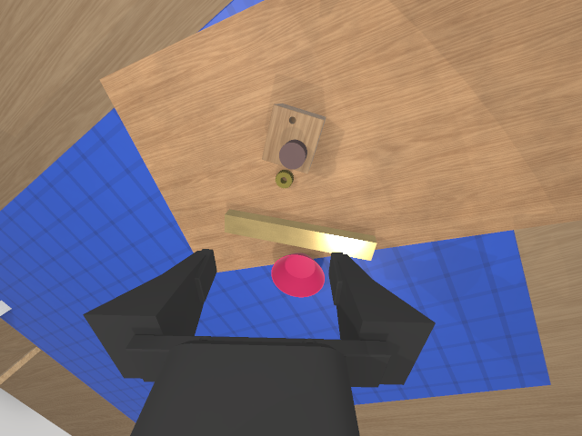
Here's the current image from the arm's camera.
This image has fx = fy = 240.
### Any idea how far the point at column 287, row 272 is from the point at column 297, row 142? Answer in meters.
0.26 m.

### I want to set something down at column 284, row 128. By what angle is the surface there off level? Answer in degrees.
0 deg.

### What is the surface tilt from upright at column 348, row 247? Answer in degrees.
90 deg.

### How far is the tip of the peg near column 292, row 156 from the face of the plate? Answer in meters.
0.02 m.

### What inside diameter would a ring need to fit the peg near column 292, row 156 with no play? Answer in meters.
0.03 m.

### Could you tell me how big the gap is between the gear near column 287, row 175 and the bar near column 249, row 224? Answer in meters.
0.06 m.

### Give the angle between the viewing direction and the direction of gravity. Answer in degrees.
28 deg.

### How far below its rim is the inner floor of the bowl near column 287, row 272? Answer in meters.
0.03 m.

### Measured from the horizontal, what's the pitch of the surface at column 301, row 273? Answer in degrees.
2 deg.

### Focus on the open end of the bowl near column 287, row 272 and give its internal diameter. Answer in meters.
0.09 m.

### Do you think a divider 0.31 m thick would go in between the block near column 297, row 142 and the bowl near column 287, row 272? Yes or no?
No.

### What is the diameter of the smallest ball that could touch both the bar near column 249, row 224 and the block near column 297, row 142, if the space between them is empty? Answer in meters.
0.10 m.

